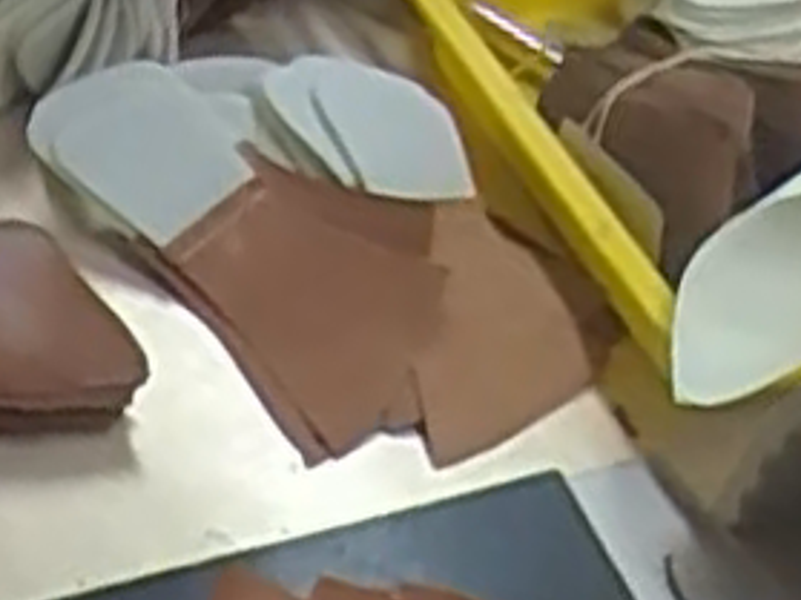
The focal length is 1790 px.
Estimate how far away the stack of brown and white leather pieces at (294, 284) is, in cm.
62.5
